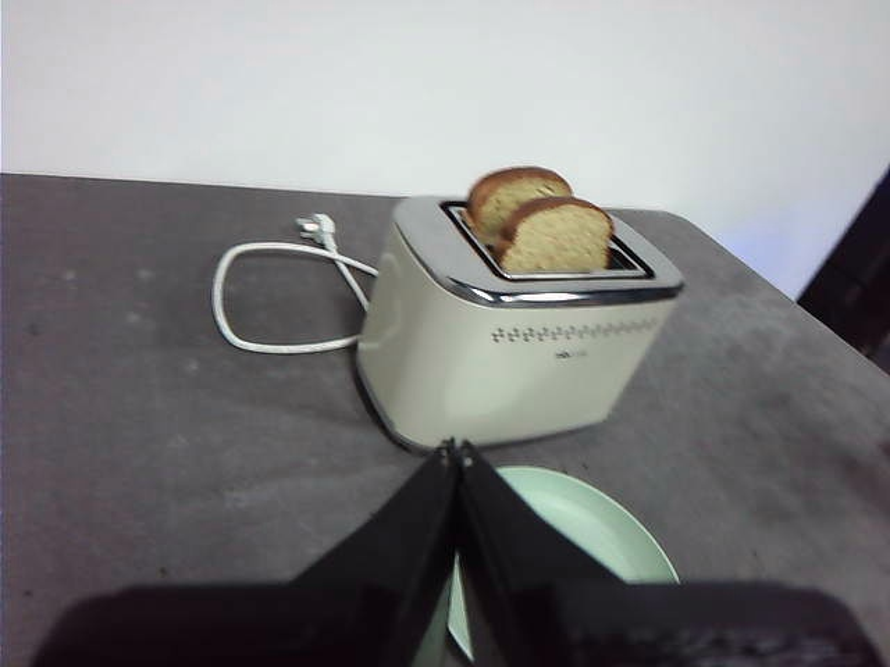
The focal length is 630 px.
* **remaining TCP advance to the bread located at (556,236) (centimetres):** 36.9
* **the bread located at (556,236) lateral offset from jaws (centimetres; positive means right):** 7.9
